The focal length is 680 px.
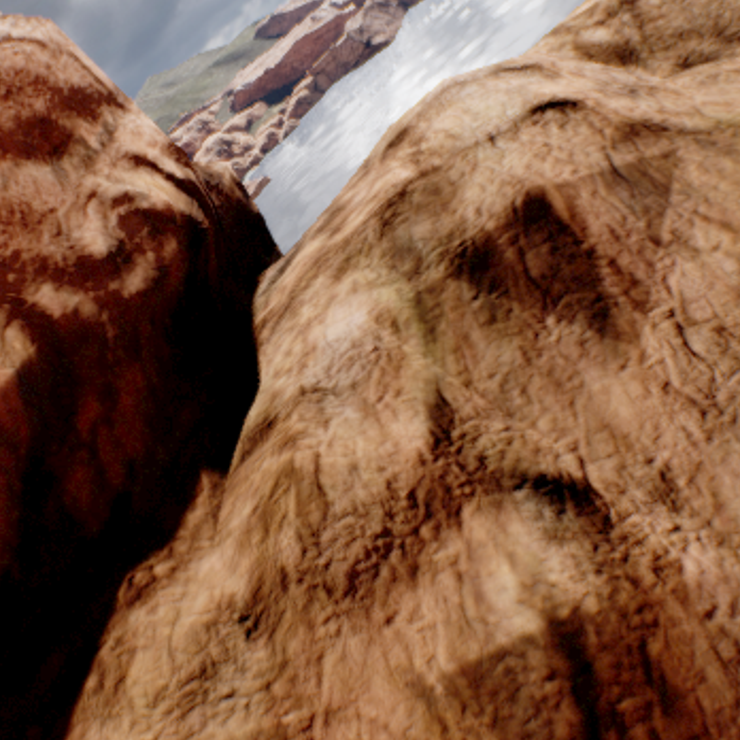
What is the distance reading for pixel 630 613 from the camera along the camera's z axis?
2858mm

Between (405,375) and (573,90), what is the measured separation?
2.48 meters

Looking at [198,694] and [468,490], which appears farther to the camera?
[468,490]

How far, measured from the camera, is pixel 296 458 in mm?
3285

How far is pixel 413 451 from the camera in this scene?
11.2 ft

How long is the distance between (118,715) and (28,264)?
221cm

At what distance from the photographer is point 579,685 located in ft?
9.09

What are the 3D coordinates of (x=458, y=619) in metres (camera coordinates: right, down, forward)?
(0.32, 0.97, 2.94)

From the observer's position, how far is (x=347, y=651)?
2.85 meters

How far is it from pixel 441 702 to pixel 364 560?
22.7 inches

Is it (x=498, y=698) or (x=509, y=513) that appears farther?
(x=509, y=513)

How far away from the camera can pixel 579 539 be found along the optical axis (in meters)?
3.07

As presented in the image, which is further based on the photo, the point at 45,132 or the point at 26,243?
the point at 45,132

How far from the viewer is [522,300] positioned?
3.84m

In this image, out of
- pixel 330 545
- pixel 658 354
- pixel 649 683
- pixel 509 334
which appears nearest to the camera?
pixel 649 683

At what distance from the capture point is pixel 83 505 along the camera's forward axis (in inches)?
127

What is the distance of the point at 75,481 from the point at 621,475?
2.54 metres

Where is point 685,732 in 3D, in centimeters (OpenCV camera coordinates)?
(105, 122, 272)

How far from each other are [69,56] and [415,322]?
11.7 ft

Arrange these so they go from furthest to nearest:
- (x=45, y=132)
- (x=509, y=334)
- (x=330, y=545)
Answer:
(x=45, y=132)
(x=509, y=334)
(x=330, y=545)

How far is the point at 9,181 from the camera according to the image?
3.66 m

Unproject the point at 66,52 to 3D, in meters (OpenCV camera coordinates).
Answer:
(-2.43, -2.55, 4.90)

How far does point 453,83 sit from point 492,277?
221 cm
